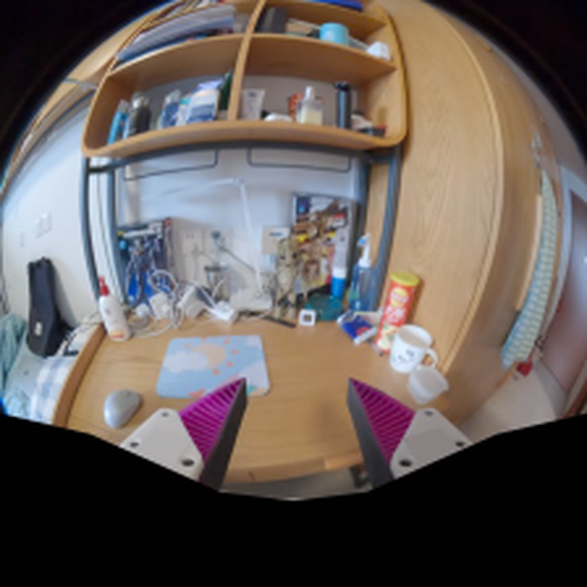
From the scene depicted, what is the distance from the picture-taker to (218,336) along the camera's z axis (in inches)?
23.99

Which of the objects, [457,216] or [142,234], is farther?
[142,234]

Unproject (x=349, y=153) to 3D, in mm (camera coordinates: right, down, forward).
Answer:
(162, -404, 562)

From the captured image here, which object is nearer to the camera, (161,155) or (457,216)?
(457,216)

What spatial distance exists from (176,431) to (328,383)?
446 mm

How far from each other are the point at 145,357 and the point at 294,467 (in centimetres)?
45.6

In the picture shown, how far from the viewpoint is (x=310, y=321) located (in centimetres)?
68.8

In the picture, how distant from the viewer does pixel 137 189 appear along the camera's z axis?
586 millimetres

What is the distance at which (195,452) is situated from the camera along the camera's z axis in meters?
0.07

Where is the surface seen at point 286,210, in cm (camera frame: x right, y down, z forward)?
(-2.4, -27.6, 74.1)

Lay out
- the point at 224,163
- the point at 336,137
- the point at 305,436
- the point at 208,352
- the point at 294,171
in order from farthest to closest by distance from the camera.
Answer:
1. the point at 294,171
2. the point at 224,163
3. the point at 208,352
4. the point at 336,137
5. the point at 305,436

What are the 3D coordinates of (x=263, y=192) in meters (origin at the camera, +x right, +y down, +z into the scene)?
(-0.100, -0.328, 0.698)

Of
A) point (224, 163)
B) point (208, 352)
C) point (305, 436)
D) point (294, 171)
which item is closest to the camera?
point (305, 436)

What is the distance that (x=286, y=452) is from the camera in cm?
32.7

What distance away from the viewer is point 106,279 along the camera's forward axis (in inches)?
27.22

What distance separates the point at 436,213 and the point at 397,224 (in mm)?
161

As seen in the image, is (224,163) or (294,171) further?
(294,171)

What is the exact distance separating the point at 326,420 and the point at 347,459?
9.5 cm

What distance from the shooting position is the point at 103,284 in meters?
0.46

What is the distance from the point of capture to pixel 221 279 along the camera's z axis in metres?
0.70

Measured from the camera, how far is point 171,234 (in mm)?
678

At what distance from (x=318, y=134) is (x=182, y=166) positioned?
44.7cm

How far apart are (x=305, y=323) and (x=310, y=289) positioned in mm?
147
